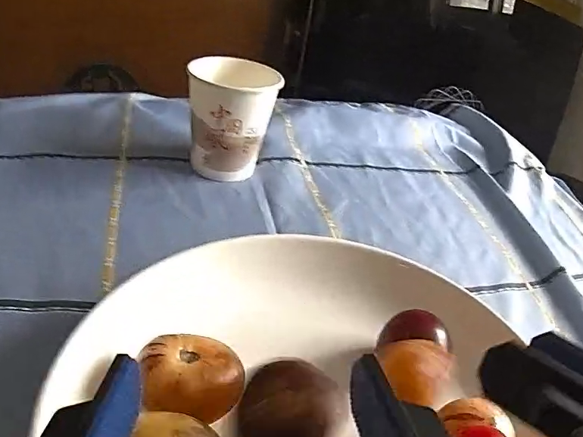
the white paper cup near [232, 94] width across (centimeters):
5.9
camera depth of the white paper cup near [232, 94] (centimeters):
31.6
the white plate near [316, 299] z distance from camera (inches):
10.3
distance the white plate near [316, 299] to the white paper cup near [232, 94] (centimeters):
15.6
